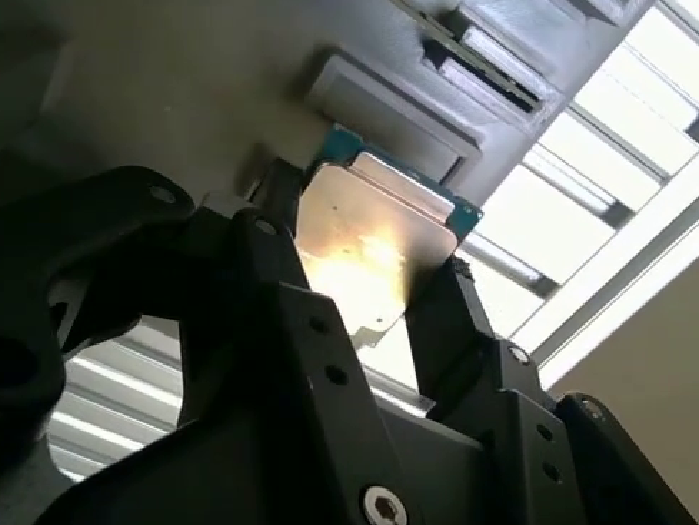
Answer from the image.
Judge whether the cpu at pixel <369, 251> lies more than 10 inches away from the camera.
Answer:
no
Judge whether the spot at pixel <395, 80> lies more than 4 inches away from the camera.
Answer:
yes
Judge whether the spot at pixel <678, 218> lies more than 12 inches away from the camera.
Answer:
no
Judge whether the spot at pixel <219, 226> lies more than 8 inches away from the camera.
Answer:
no
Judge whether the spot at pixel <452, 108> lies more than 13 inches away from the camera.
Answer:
no
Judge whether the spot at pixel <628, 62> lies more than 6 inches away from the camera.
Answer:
yes
